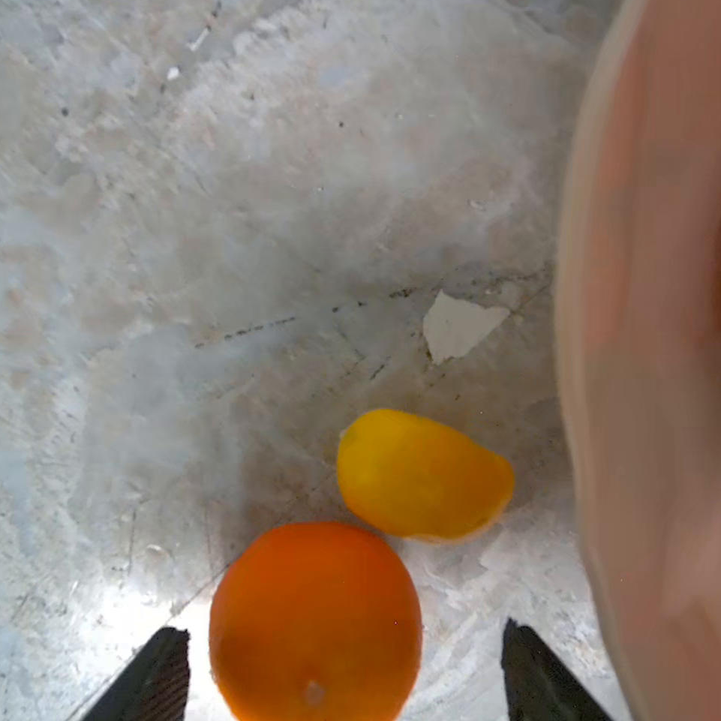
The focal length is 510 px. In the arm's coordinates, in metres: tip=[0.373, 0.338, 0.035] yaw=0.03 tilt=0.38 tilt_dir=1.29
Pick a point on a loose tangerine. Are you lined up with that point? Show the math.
Loose tangerine: at (313, 640)
Going straight down, the gripper lands at: (334, 655)
Offset right in the image ≈ -0.004 m
Offset up in the image ≈ 0.003 m
Image right, in the arm's axes = (cos(yaw), sin(yaw)) = (cos(0.03), sin(0.03)) = (1.000, 0.030)
Image up, in the arm's axes = (-sin(yaw), cos(yaw)) = (-0.030, 1.000)
Move = offset right · image right + offset up · image up = -0.004 · (1.000, 0.030) + 0.003 · (-0.030, 1.000) = (-0.004, 0.003) m
Goal = tip + move = (0.373, 0.338) + (-0.004, 0.003) = (0.369, 0.341) m
Length of the move = √((-0.004)² + 0.003²) = 0.005 m
Lined up (within 0.02 m)? 0.005 < 0.02, so yes
